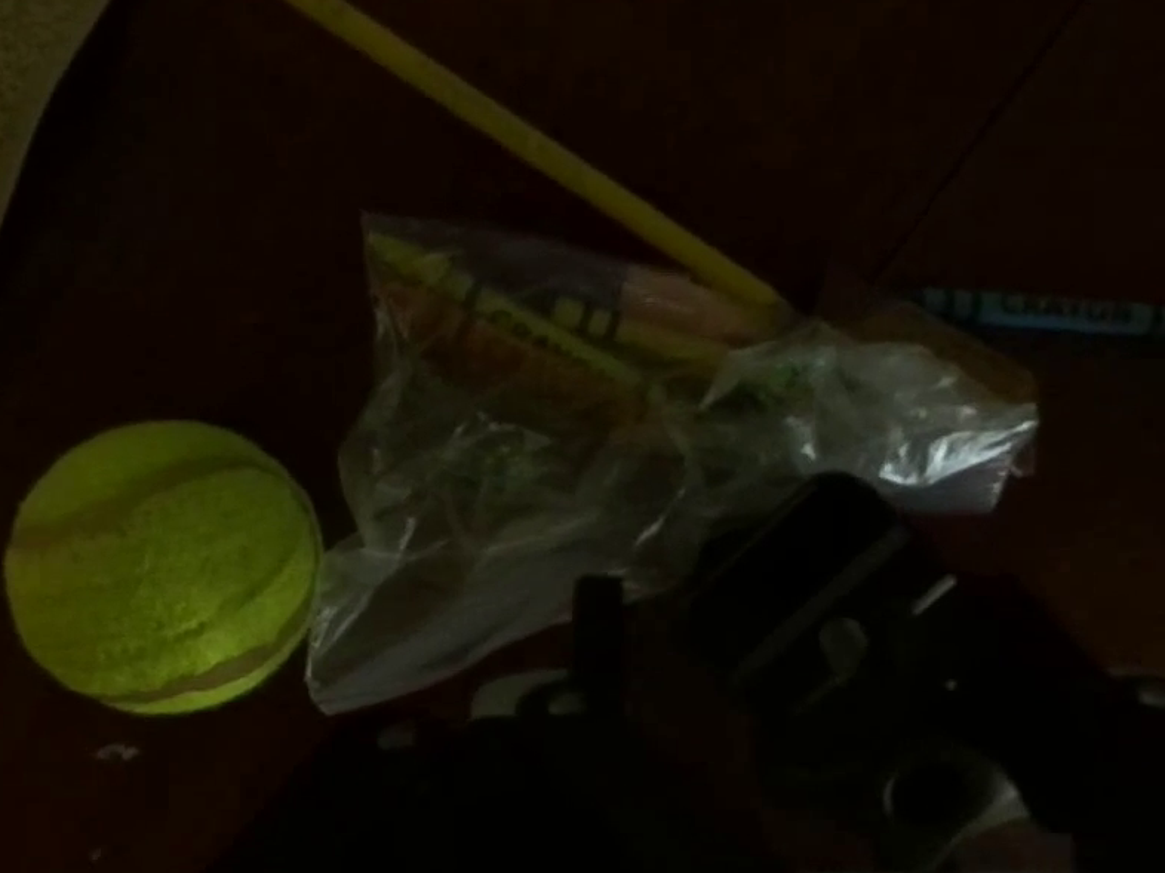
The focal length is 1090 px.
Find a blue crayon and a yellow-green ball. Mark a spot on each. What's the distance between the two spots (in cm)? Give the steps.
Blue crayon: pixel (968, 306), depth ≈ 26.1 cm
Yellow-green ball: pixel (163, 538), depth ≈ 21.9 cm
Difference in the image plane ≈ 18.4 cm
Depth difference = 26.1 − 21.9 = 4.2 cm
Total distance = √(difference in the image plane² + depth difference²) = √(18.4² + 4.2²) = 18.9 cm
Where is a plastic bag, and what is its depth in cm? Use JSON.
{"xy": [605, 409], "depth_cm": 24.2}
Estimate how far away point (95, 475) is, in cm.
22.1
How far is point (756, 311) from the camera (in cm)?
25.6
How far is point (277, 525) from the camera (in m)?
0.227
